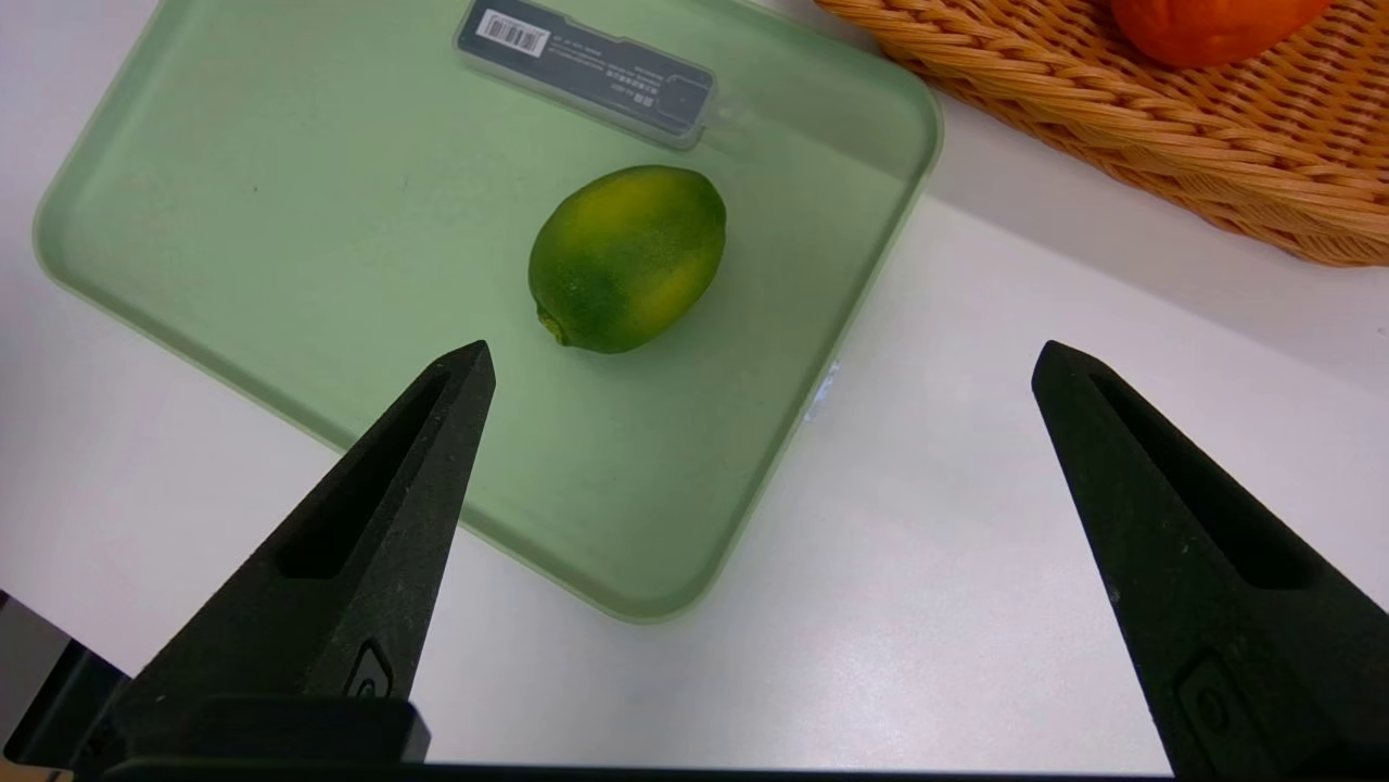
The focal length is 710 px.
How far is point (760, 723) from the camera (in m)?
0.293
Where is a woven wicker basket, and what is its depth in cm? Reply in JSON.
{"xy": [1251, 139], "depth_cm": 21.8}
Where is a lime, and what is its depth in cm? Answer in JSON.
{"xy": [629, 242], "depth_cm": 26.3}
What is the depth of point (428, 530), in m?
0.090
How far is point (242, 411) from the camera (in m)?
0.335
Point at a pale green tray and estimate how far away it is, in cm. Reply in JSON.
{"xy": [310, 186], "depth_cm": 34.5}
